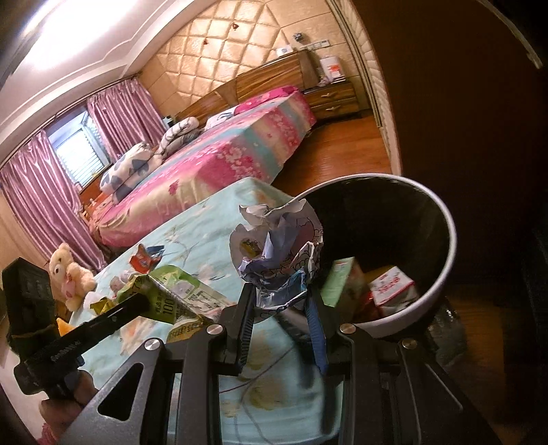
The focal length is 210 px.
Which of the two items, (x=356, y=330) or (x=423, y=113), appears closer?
(x=356, y=330)

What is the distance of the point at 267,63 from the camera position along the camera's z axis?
5.230 feet

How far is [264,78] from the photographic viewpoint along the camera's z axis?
1.722 metres

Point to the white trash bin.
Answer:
[445,260]

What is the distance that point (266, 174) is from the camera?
1003 millimetres

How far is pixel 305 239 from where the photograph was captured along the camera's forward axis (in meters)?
0.122

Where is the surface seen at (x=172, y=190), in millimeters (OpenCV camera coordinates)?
(-408, -181, 728)

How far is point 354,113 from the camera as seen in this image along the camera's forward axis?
66.13 inches

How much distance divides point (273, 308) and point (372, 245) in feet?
0.606

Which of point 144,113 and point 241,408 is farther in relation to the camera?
point 144,113

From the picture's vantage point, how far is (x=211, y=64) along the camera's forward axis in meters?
1.755

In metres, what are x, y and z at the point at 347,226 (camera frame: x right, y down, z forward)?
(0.083, -0.013, 0.248)

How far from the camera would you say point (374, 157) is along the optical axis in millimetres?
1110

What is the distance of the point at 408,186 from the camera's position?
0.178 meters

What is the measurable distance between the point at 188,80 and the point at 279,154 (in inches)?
80.28

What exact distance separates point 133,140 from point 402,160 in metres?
2.952

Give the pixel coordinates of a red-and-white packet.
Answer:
(394,286)

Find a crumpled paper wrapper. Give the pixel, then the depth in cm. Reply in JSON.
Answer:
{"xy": [277, 246], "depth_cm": 11.6}

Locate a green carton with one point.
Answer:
[343, 281]

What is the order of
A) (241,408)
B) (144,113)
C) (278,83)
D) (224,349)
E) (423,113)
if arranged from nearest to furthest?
1. (224,349)
2. (241,408)
3. (423,113)
4. (278,83)
5. (144,113)

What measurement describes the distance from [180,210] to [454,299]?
0.920m

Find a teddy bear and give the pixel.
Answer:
[70, 270]
